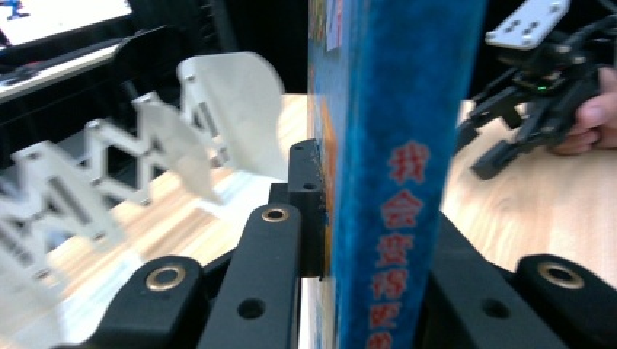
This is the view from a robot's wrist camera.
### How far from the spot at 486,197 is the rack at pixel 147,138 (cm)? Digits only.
38.5

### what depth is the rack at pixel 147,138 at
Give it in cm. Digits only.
37.1

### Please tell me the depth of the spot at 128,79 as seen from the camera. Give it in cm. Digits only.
159.1

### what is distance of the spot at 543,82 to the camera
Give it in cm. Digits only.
30.0

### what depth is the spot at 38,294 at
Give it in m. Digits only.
0.316

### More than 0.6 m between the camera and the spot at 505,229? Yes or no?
no

